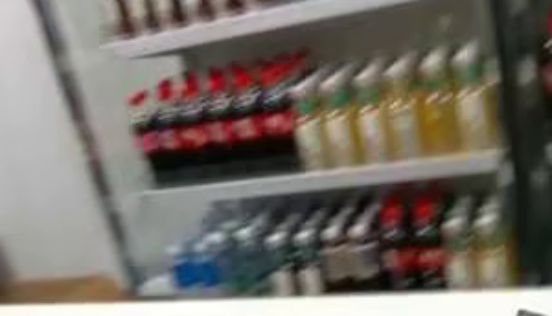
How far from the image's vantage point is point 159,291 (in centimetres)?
166.7

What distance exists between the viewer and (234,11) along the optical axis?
4.604 feet

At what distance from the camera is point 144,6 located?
1488 millimetres

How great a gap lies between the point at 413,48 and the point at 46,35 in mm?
833

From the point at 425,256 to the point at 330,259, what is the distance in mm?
226

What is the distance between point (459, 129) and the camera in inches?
47.98

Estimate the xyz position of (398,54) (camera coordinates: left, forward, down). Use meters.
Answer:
(-0.304, 1.502, -0.256)

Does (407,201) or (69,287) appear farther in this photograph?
(69,287)

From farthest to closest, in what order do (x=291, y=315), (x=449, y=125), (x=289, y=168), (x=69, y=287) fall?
(x=69, y=287) → (x=289, y=168) → (x=449, y=125) → (x=291, y=315)

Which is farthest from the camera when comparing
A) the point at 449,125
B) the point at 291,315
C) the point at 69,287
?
the point at 69,287

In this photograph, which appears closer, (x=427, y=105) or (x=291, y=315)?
(x=291, y=315)

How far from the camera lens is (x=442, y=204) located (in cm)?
135.0

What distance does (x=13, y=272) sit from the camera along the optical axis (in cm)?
278.8

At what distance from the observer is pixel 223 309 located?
0.63 meters

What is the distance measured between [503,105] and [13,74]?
1938 mm

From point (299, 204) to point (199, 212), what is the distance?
1.065ft

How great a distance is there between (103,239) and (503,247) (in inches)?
67.83

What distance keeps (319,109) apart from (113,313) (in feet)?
2.49

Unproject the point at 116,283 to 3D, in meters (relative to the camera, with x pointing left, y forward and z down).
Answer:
(0.619, 2.542, 0.506)

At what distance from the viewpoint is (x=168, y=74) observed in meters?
1.82

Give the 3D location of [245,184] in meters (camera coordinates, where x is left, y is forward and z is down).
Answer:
(0.064, 1.426, 0.063)

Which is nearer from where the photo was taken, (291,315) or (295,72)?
(291,315)

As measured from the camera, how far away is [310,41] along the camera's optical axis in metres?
1.60
